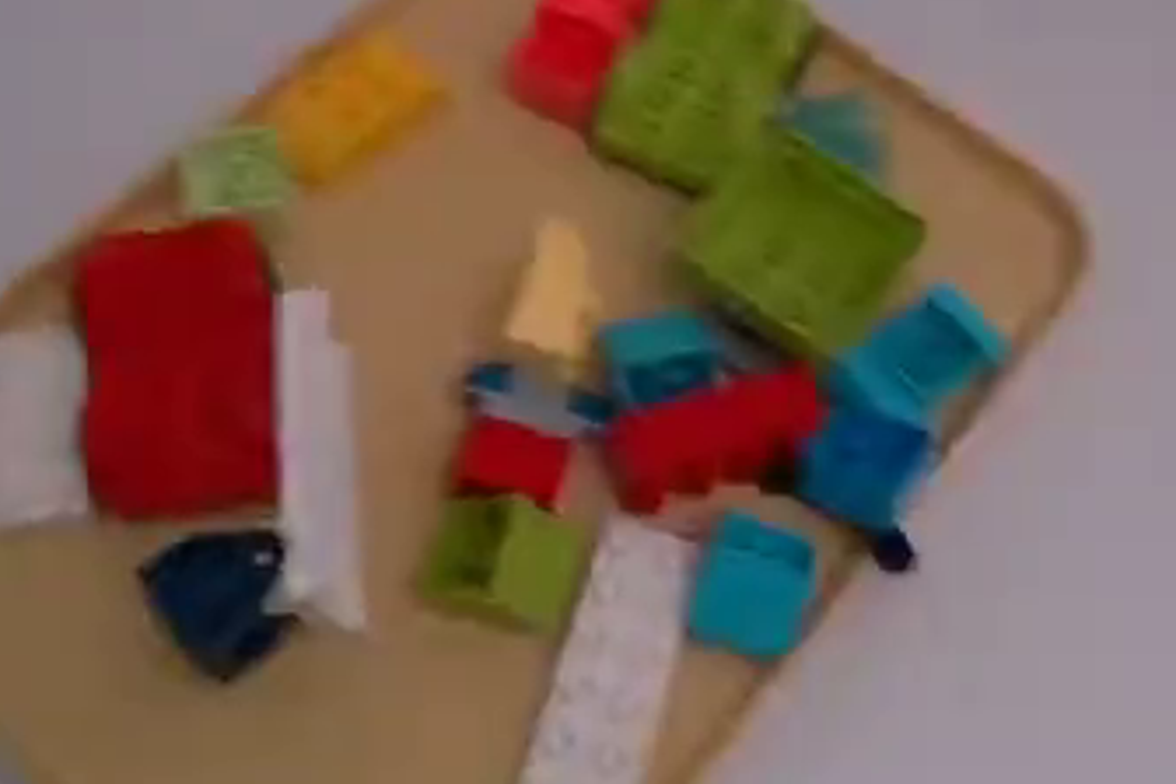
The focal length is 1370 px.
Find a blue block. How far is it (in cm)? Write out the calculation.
Position in the image: (757, 568)
Endpoints: (735, 648), (776, 525)
Apparent size = sqrt((776 - 735)^2 + (648 - 525)^2) = 130 px
Physical size: about 3.9 cm
Distance = focal length * physical size / apparent size = 1370 * 3.9 / 130 = 41.1 cm
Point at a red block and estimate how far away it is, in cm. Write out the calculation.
Position in the image: (502, 460)
Endpoints: (460, 451), (563, 471)
Apparent size = sqrt((563 - 460)^2 + (471 - 451)^2) = 105 px
Physical size: about 3.1 cm
Distance = focal length * physical size / apparent size = 1370 * 3.1 / 105 = 40.4 cm
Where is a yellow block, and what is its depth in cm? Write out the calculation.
Position in the image: (369, 92)
Endpoints: (281, 147), (419, 63)
Apparent size = sqrt((419 - 281)^2 + (147 - 63)^2) = 162 px
Physical size: about 5.7 cm
Distance = focal length * physical size / apparent size = 1370 * 5.7 / 162 = 48.2 cm
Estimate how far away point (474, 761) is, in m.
0.395
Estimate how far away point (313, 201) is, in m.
0.474
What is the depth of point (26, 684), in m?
0.392
